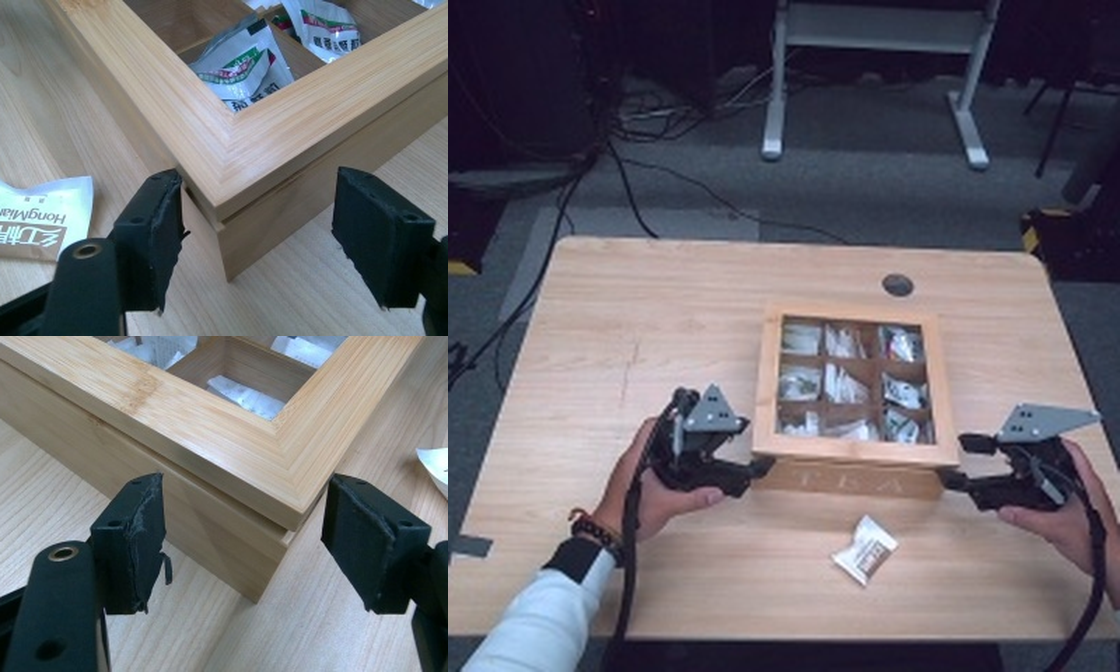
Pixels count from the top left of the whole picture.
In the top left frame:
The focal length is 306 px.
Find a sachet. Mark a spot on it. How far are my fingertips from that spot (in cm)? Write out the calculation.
Where the fingertips would meet: at (257, 185), depth ~ 11.2 cm
Sachet: at (31, 216), depth ~ 17.0 cm
Ahead = object depth - fingertip depth = 17.0 - 11.2 = 5.8 cm
Right of the fingertips ~ -12.2 cm
Down from the fingertips ~ 2.1 cm
Total distance = sqrt(ahead**2 + right**2 + down**2) = sqrt(5.8**2 + (-12.2)**2 + 2.1**2) = 13.7 cm
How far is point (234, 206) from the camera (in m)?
0.085
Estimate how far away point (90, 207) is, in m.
0.173
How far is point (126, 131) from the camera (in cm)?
19.2
